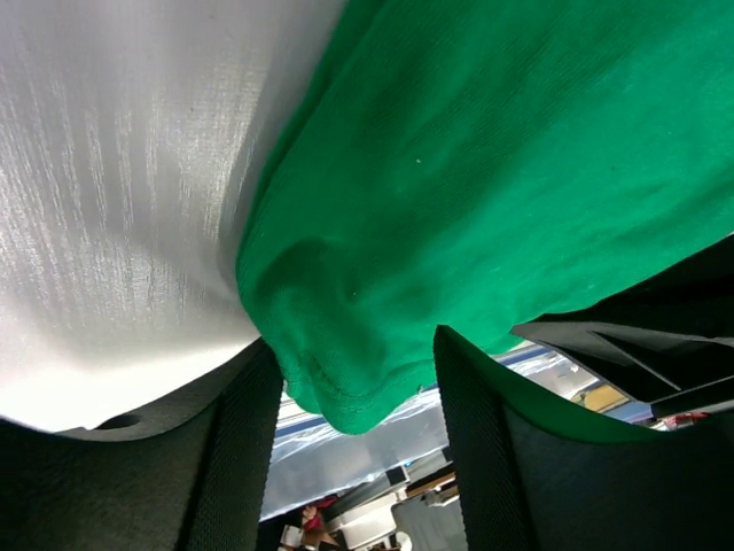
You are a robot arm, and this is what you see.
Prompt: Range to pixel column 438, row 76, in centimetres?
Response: About 8.0 centimetres from the camera.

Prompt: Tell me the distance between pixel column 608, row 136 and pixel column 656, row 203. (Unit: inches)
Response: Roughly 1.9 inches in a straight line.

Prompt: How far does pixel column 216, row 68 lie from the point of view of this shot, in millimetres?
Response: 65 millimetres.

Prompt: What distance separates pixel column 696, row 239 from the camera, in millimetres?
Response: Around 166 millimetres.

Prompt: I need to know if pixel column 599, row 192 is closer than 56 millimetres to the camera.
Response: nope

